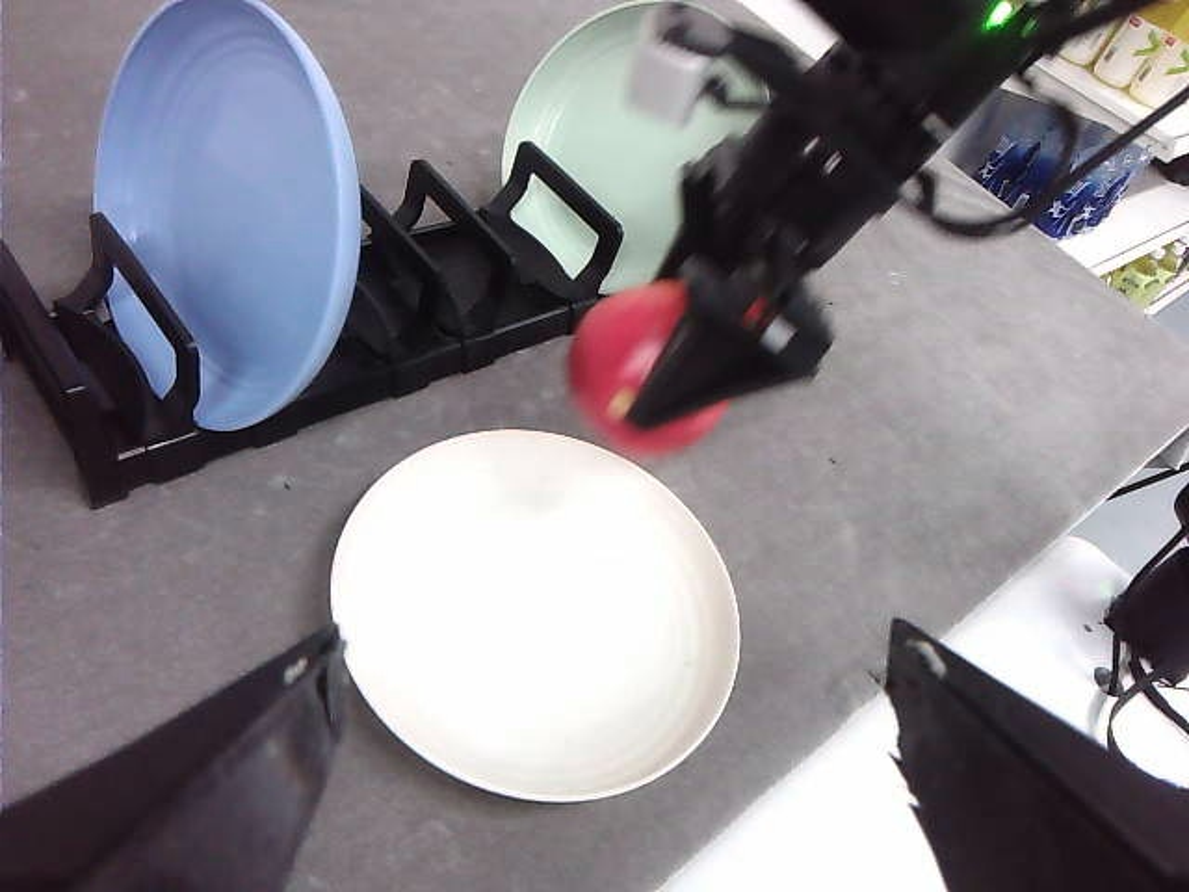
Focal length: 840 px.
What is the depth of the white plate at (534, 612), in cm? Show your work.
Actual span ≈ 20.0 cm
Edges: (335, 616), (736, 616)
Span in pixels = 736 − 335 = 401 px
Distance = focal length × actual span / span in pixels = 840 × 20.0 / 401 = 41.9 cm
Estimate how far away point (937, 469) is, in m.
0.610
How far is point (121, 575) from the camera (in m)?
0.384
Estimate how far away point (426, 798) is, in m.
0.362
